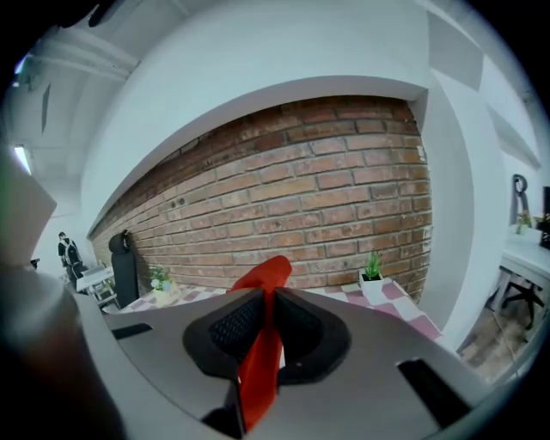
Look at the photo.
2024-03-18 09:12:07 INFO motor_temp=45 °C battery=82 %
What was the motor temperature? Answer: 45 °C
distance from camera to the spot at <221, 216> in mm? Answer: 503 mm
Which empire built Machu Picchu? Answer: Machu Picchu was built by the Inca Empire.
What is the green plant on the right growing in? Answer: It is in a small white pot.
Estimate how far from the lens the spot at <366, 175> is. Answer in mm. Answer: 364 mm
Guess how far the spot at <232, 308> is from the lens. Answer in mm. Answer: 70 mm
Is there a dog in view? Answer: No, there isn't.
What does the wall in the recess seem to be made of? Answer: It seems to be made of bricks.
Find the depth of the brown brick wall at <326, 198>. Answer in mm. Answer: 406 mm
